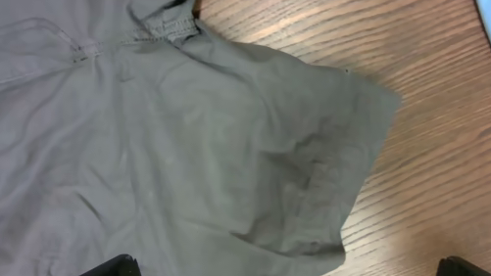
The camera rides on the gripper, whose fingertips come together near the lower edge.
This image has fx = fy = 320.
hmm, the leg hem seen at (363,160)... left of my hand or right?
Right
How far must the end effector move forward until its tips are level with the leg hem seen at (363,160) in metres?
0.215 m
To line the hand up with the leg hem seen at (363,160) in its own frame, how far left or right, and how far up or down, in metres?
Right 0.074 m, then down 0.064 m
